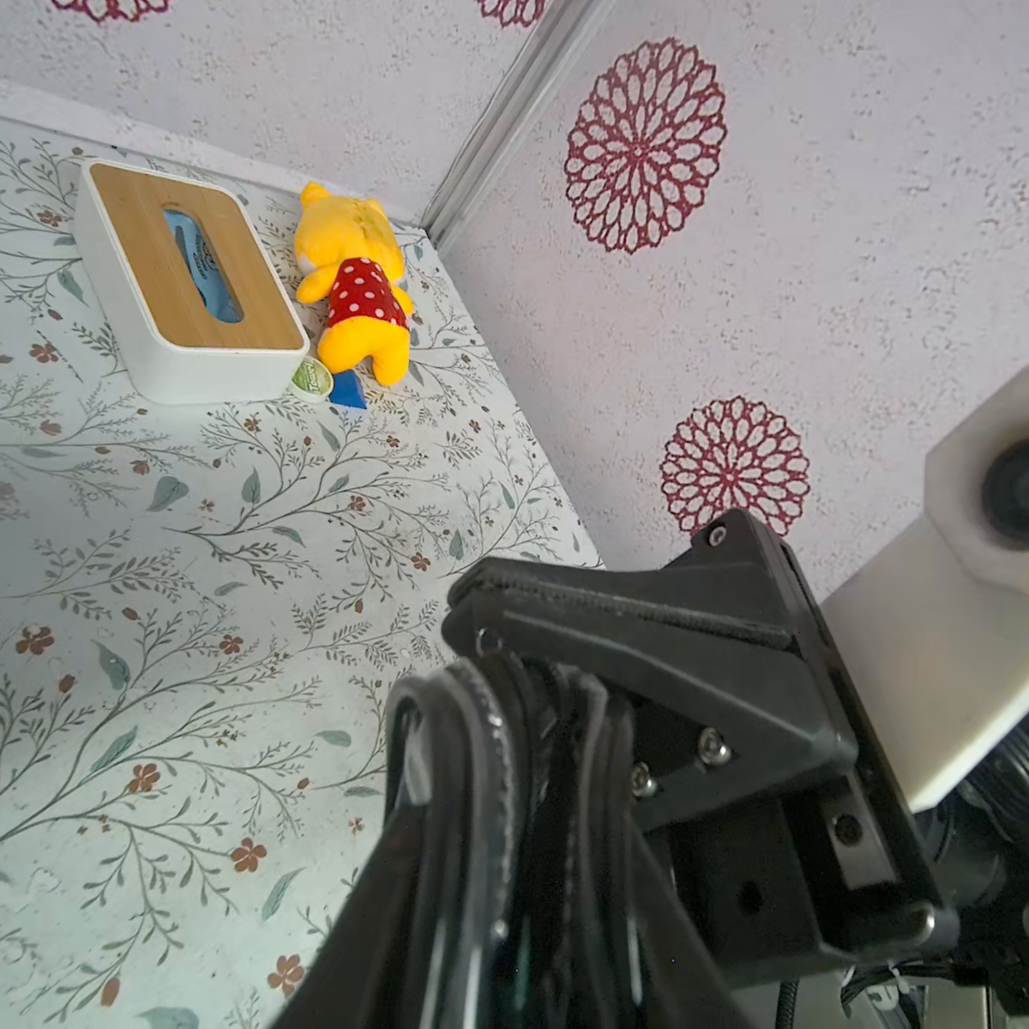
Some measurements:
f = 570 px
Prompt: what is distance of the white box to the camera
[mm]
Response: Approx. 430 mm

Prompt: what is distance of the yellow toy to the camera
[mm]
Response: Approx. 558 mm

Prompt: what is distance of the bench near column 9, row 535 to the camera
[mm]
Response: Approx. 338 mm

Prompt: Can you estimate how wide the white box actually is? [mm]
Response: Approx. 137 mm

